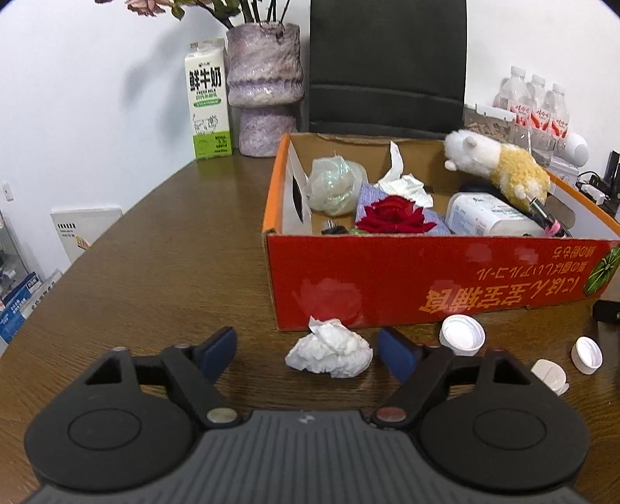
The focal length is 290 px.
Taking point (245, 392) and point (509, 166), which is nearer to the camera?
point (245, 392)

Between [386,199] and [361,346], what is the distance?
0.12 meters

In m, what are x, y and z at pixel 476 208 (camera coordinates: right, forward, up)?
(0.149, 0.222, 0.045)

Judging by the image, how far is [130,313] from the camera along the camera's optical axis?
0.623 feet

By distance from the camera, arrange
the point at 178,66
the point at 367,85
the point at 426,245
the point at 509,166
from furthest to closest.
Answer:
the point at 178,66
the point at 367,85
the point at 509,166
the point at 426,245

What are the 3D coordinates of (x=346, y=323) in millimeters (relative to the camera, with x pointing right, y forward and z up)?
(24, 173, -39)

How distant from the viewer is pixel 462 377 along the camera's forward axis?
0.08m

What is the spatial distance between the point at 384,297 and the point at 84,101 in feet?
2.91

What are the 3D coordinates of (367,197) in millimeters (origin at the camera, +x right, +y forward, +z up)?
(59, 273, 61)

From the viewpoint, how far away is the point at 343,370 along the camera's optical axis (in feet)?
0.47

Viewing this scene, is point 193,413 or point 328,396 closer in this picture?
point 193,413

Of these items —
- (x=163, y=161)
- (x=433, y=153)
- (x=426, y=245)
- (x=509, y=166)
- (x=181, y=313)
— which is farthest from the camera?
(x=163, y=161)

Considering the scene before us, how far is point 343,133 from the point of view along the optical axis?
17.32 inches

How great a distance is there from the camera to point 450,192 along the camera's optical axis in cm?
35.4

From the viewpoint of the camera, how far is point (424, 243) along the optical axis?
0.441 feet

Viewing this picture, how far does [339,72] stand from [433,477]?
1.585ft

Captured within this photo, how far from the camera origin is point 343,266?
0.14 metres

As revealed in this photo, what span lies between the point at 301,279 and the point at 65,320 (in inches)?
8.24

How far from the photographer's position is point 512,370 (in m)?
0.07

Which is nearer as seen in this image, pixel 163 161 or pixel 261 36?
pixel 261 36

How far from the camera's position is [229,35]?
36.2cm

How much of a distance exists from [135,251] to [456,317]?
11.43 inches

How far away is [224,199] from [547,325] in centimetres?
36.6
